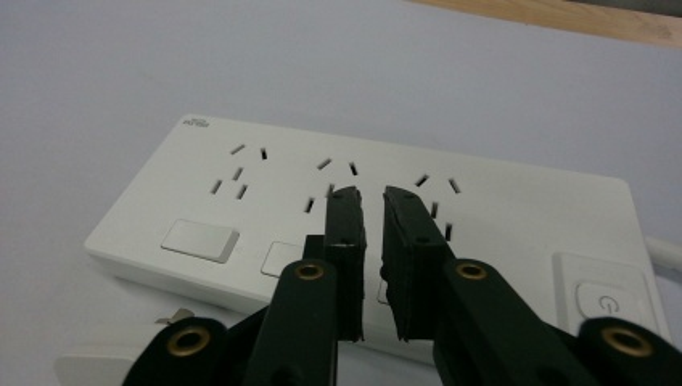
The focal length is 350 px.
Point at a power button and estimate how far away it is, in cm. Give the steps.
Position in the image: (605, 301)
Edges: (577, 299), (636, 305)
Apparent size = sqrt((636 - 577)**2 + (305 - 299)**2) = 59 px
Actual size ~ 1.8 cm
Depth = focal length * actual size / apparent size = 350 * 1.8 / 59 = 10.7 cm
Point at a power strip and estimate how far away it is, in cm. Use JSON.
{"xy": [206, 224], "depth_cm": 14.3}
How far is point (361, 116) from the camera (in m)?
0.213
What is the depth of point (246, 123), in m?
0.179
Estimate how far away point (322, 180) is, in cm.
15.3
